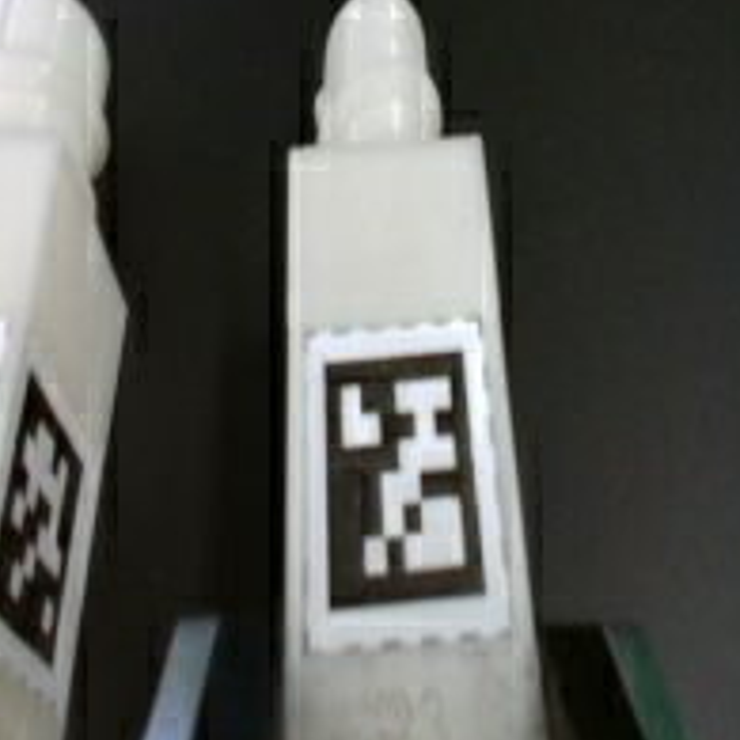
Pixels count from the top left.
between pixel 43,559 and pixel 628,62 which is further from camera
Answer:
Pixel 628,62.
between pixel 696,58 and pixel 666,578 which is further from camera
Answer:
Pixel 696,58.
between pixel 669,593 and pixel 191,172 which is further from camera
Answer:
Pixel 191,172.
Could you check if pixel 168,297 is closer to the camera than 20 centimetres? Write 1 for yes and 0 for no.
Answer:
1
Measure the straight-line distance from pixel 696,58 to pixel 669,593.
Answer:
7.6 centimetres.
